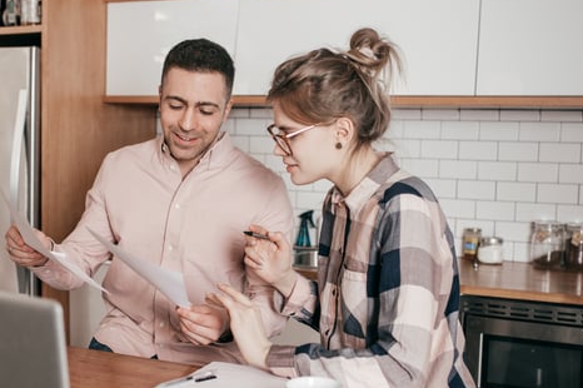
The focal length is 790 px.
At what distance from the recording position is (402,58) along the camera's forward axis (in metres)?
3.39

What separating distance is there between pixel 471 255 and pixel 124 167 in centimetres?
172

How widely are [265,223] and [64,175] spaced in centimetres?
156

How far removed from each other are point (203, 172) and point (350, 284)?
872 millimetres

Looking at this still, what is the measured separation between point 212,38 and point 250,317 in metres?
2.30

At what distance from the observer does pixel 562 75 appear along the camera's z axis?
3157 mm

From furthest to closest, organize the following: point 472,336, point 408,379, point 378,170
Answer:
point 472,336, point 378,170, point 408,379

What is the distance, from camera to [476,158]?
3646 millimetres

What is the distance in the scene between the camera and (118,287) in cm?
248

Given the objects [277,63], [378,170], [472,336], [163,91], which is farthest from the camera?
[277,63]

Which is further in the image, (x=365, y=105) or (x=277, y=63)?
(x=277, y=63)

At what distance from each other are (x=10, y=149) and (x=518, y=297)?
228 centimetres

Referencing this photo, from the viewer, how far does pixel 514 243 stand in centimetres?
360

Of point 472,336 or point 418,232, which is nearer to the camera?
point 418,232

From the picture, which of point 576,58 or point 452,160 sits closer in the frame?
point 576,58

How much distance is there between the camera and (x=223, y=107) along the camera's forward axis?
243 centimetres

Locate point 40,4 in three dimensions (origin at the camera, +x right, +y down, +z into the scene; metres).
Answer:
(-1.17, -0.88, 3.68)

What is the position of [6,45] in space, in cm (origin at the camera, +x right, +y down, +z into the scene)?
(-149, -77, 412)

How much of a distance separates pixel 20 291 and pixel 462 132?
2.15 meters

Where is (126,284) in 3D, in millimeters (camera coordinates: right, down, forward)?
(-512, 282, 2457)

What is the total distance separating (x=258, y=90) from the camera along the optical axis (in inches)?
141

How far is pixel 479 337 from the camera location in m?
2.96

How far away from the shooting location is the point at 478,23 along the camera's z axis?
10.7 ft
